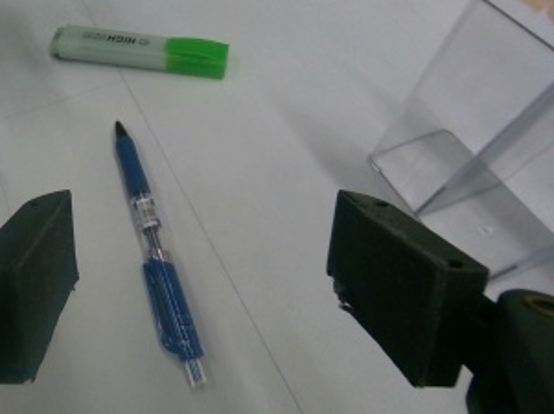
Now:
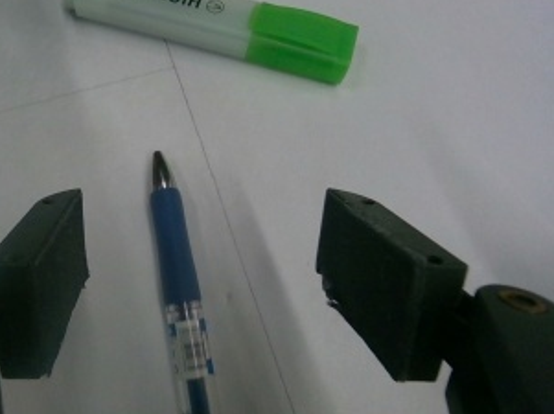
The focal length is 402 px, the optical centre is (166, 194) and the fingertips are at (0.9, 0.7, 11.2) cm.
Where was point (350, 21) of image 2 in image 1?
[223, 41]
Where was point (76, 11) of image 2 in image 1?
[59, 54]
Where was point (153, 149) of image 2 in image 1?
[116, 124]
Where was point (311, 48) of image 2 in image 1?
[203, 58]
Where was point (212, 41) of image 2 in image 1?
[145, 61]
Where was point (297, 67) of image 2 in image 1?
[197, 70]
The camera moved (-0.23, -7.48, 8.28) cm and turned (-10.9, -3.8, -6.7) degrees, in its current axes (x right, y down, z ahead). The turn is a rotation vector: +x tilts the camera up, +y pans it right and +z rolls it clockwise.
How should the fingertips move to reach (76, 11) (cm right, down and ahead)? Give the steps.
Same point in image 1: (59, 54)
Lens distortion: small
Corrected for the turn = (59, 54) rotated by (10.9, 3.8, 6.7) degrees = (101, -47)
Parallax in y = -47 − 11 = -58 px
Pixels from centre = -47 − 194 = -241 px
Depth = (focal length × move down − pixels from centre × move ahead) / parallax = (402 × (-7.48) − (-241) × 8.28) / (-58) = (-3006.96 − (-1995.48)) / (-58) = -1011.48 / (-58) = 17.4 cm
Right of the camera = (x − centre x) × depth / focal length = (76 − 166) × 17.4 / 402 = -3.9 cm
Down from the camera = (y − centre y) × depth / focal length = (11 − 194) × 17.4 / 402 = -7.9 cm
From the fingertips = (right, down, depth) − fingertips = (-3.9, -7.9, 17.4) − (0.9, 0.7, 11.2) = (-4.8, -8.6, 6.2) cm
Is that point where the fingertips would close? no
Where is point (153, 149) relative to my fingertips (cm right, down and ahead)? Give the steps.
Same point in image 1: (116, 124)
Lens distortion: small
Corrected for the turn = (116, 124) rotated by (10.9, 3.8, 6.7) degrees = (154, 38)
Parallax in y = 38 − 149 = -111 px
Pixels from centre = 38 − 194 = -156 px
Depth = (focal length × move down − pixels from centre × move ahead) / parallax = (402 × (-7.48) − (-156) × 8.28) / (-111) = (-3006.96 − (-1291.68)) / (-111) = -1715.28 / (-111) = 15.5 cm
Right of the camera = (x − centre x) × depth / focal length = (153 − 166) × 15.5 / 402 = -0.5 cm
Down from the camera = (y − centre y) × depth / focal length = (149 − 194) × 15.5 / 402 = -1.7 cm
From the fingertips = (right, down, depth) − fingertips = (-0.5, -1.7, 15.5) − (0.9, 0.7, 11.2) = (-1.4, -2.4, 4.3) cm
Is that point where the fingertips would close? no
